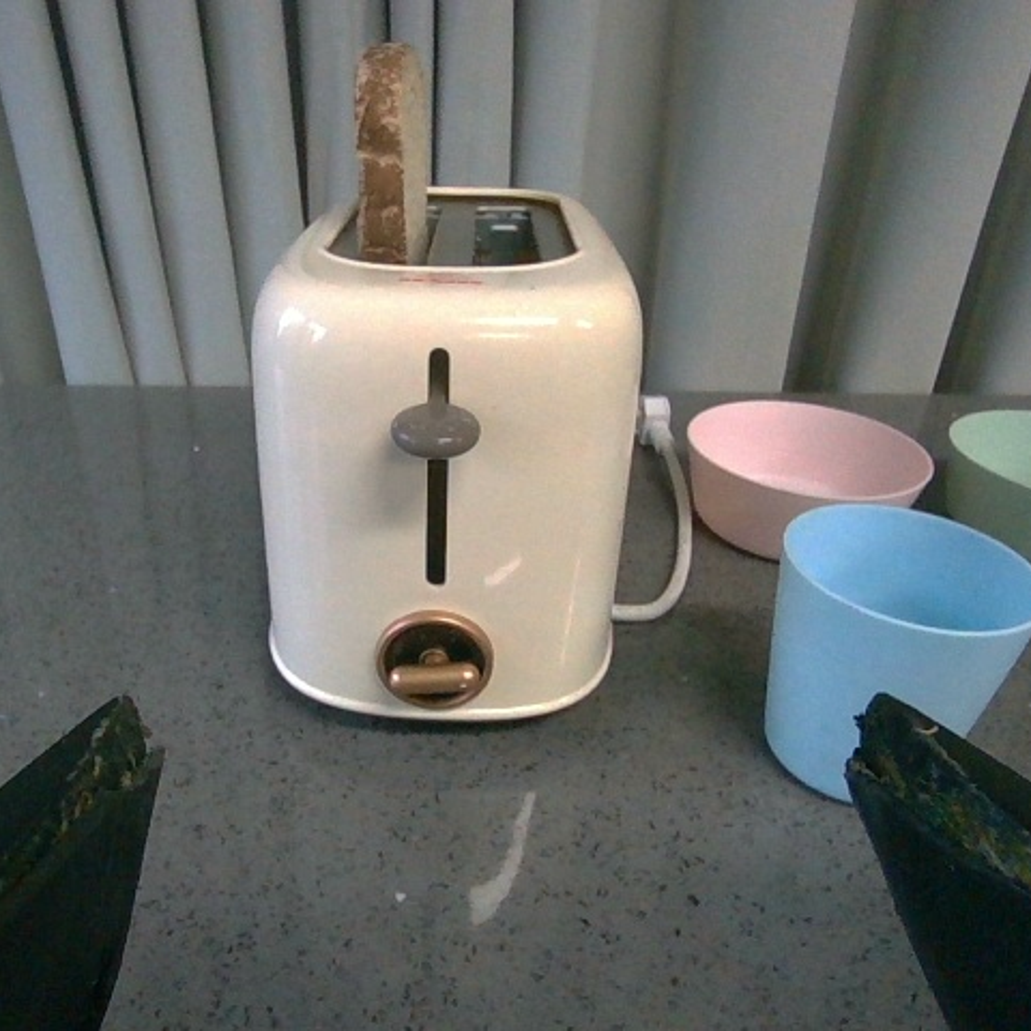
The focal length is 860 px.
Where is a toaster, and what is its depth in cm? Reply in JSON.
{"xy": [445, 402], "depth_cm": 24.1}
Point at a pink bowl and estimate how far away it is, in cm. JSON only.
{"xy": [770, 460], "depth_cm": 48.8}
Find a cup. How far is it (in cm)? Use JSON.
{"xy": [905, 602], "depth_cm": 30.0}
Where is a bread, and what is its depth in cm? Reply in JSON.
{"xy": [389, 102], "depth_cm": 29.1}
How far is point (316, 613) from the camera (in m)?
0.29
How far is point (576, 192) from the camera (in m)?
0.56
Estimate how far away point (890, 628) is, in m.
0.24
